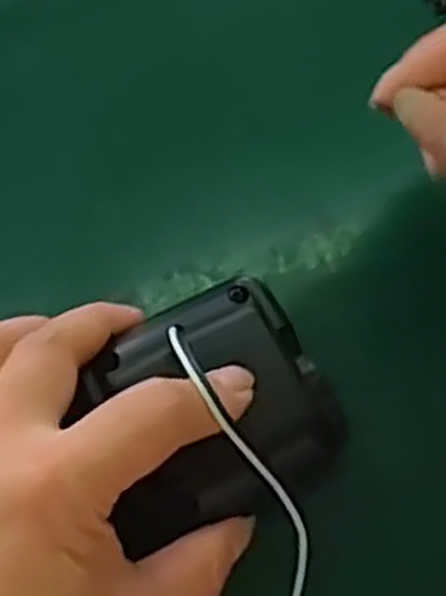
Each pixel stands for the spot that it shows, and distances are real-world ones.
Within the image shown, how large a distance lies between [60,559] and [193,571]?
44 millimetres

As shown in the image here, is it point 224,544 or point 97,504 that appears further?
point 224,544

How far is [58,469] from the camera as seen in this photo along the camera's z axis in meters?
0.233

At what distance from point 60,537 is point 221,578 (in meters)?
0.058

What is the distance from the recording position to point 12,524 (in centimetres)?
22.9

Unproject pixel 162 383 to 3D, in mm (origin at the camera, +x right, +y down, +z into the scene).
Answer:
(-16, 23, 250)

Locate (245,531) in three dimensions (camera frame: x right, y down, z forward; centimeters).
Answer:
(0.7, 7.1, 28.9)

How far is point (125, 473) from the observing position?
0.785ft

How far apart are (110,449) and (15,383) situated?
39 mm

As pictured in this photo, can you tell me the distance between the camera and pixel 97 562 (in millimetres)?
237

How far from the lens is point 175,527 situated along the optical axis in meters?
0.269

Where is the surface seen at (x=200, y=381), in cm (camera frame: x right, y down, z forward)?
(-0.6, 2.3, 26.1)

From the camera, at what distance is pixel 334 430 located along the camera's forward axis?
294 millimetres

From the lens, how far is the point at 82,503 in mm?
233

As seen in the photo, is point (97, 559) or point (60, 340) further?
point (60, 340)

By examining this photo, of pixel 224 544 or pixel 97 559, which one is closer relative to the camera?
pixel 97 559

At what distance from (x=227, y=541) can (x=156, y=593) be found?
0.113ft

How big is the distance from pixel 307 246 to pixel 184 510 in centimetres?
10.7

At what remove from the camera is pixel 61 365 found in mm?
269

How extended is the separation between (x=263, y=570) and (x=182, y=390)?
71 mm

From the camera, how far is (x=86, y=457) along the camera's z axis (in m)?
0.235
